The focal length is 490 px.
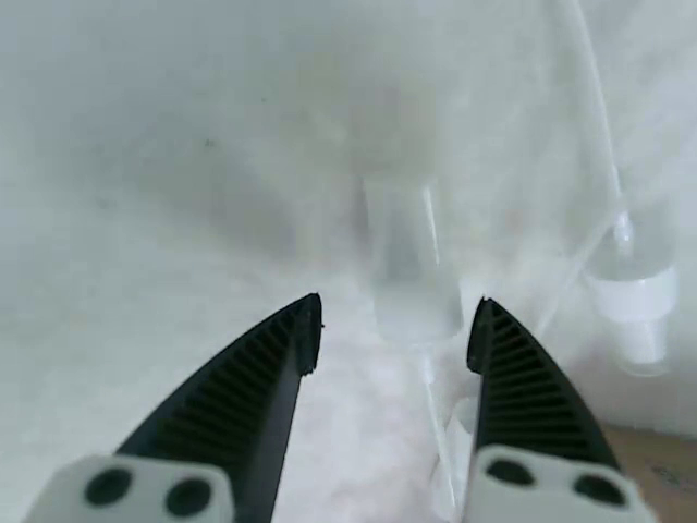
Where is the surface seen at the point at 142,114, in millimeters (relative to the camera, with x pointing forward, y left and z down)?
(115, 50, -34)

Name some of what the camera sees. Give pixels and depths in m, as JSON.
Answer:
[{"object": "dip tube", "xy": [632, 311], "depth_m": 0.165}]

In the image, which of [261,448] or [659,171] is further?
[659,171]

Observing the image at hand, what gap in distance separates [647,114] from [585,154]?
0.022 metres

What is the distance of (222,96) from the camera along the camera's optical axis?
0.396 feet

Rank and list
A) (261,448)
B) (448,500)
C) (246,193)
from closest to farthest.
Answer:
(261,448) → (246,193) → (448,500)

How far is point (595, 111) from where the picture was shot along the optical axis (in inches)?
5.75

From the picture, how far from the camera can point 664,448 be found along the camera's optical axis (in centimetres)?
19.1

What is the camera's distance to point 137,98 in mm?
117

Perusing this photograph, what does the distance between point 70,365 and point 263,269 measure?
56mm

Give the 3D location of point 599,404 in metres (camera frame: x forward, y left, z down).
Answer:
(0.186, -0.091, 0.054)

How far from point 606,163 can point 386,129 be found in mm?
73

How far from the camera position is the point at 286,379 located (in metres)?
0.109

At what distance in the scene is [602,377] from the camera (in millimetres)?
181

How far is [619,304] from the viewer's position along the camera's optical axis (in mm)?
164

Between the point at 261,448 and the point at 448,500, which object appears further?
the point at 448,500

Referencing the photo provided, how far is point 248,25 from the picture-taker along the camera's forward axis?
4.64 inches

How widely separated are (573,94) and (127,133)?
0.397ft
